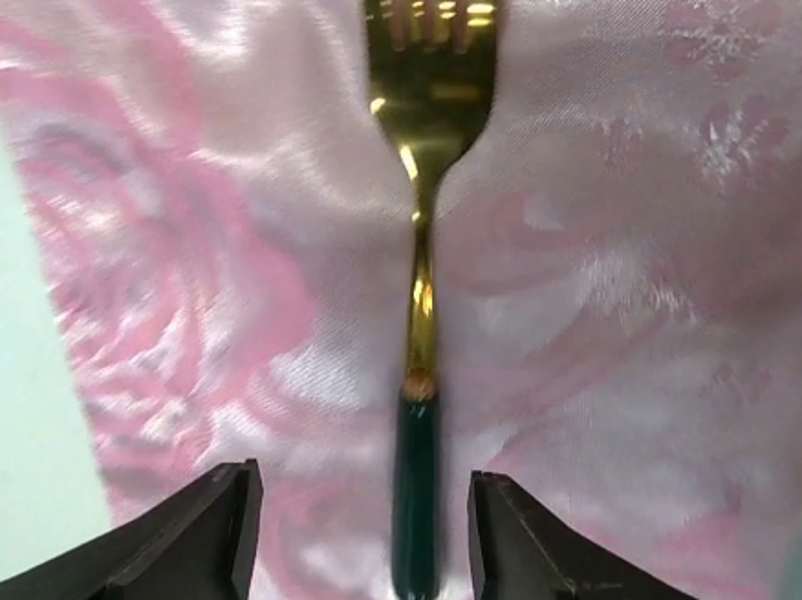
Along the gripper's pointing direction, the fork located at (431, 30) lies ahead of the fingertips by 47 millimetres.
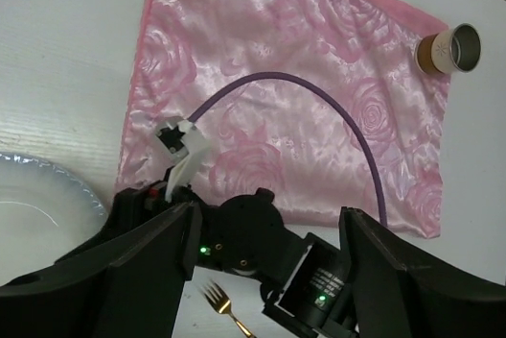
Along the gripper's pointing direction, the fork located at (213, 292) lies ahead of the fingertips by 108 millimetres.
